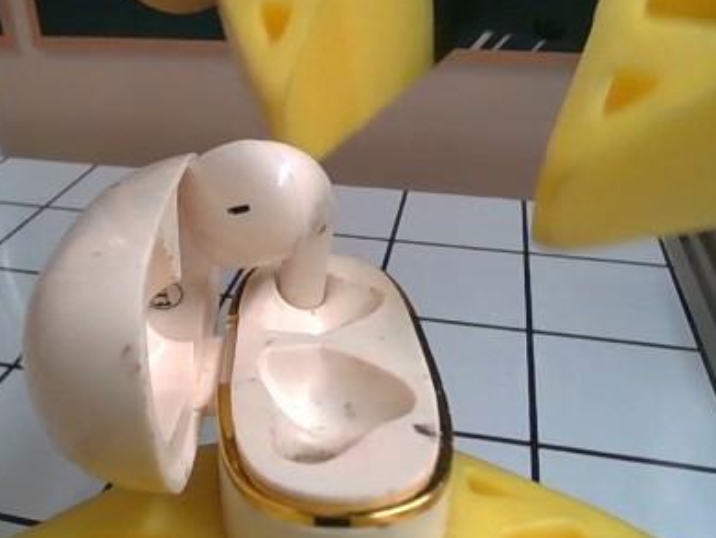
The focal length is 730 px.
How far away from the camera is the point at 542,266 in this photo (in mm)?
535

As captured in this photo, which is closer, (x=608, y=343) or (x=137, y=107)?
(x=608, y=343)

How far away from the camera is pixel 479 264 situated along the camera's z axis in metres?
0.536

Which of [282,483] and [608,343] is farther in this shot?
[608,343]

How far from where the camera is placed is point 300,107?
9.6 cm

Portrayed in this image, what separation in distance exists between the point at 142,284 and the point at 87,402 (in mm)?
12

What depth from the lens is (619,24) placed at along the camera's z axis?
83 mm

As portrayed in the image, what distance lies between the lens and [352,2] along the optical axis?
10.3cm

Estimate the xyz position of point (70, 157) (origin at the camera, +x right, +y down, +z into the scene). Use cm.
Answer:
(-31.1, -12.0, 76.4)

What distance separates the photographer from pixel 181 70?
0.695 metres

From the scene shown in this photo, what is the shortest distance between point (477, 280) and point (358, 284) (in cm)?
43.2

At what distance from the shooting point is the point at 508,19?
156 millimetres

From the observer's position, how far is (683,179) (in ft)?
0.288

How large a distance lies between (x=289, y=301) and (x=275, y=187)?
0.014m

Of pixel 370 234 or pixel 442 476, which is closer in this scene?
pixel 442 476

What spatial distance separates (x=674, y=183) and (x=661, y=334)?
41.0 centimetres

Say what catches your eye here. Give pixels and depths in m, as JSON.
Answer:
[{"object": "charging case", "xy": [323, 518], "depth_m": 0.060}, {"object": "lid", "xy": [100, 327], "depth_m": 0.064}, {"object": "pale beige curved plastic earbud", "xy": [260, 210], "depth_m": 0.081}]

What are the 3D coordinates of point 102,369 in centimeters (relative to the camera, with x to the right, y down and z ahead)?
(-2.3, 0.9, 6.3)
